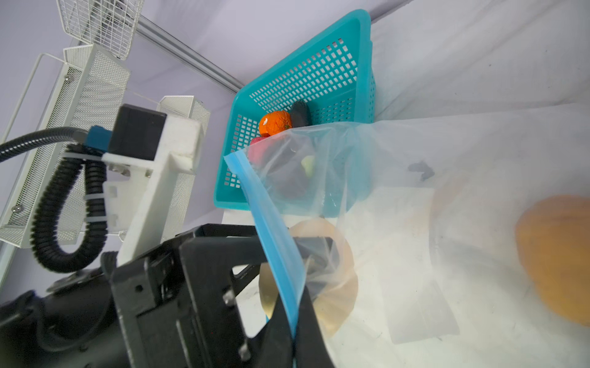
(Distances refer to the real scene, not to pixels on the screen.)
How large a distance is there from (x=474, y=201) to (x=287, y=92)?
0.353 meters

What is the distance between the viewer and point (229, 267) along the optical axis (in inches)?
3.42

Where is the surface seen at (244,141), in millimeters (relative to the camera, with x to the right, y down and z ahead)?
(-114, -83, 504)

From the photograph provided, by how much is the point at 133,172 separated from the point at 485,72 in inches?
14.46

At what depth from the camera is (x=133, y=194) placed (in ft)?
0.417

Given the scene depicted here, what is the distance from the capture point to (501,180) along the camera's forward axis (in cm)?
21.4

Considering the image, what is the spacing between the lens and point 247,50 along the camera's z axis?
0.556 m

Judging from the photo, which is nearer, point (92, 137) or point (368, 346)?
point (92, 137)

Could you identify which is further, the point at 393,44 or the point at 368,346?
the point at 393,44

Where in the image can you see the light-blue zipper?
[271, 229]

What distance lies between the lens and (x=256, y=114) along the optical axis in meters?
0.522

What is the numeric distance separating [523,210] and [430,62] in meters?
0.208

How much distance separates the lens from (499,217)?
8.23 inches

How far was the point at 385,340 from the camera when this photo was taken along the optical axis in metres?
0.244

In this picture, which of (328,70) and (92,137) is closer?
(92,137)

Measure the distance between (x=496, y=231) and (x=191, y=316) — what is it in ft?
0.909

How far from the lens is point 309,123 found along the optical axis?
0.418 meters

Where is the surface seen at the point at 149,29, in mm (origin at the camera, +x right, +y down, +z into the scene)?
(-363, -357, 530)
